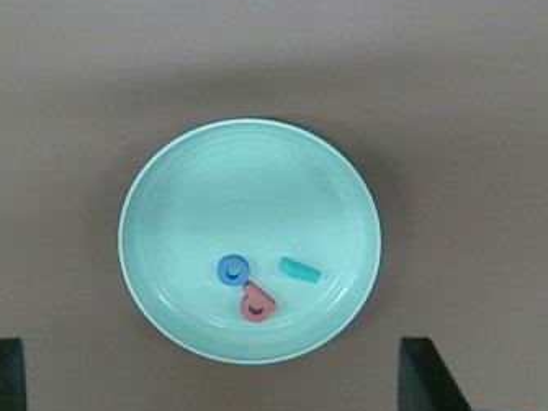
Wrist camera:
**Question:** how far ahead of the gripper tips is the green plate near 216,197 along its axis
I need it in cm.
**Answer:** Looks like 32.6 centimeters.

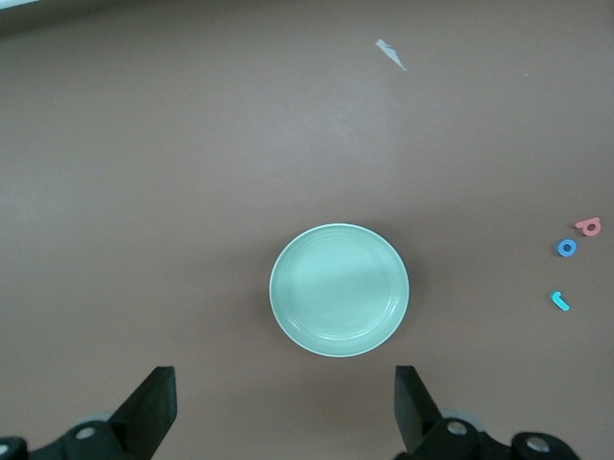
**Question:** how far ahead of the gripper tips is the green plate near 339,289 along its axis
I need it in cm.
**Answer:** Looks like 38.1 centimeters.

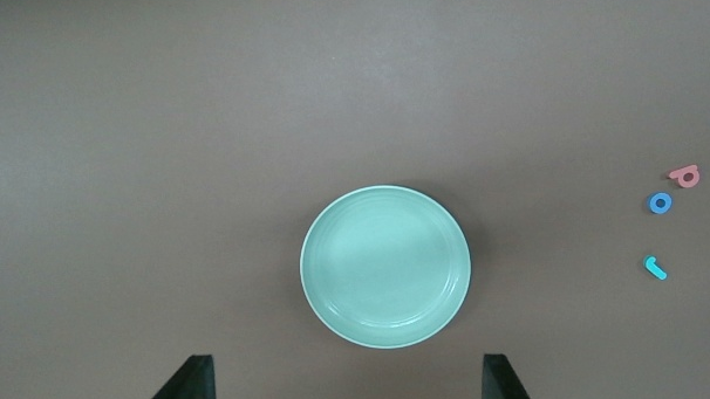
**Question:** how far ahead of the gripper tips is the green plate near 384,282 along its axis
I need it in cm.
**Answer:** Looks like 38.0 centimeters.

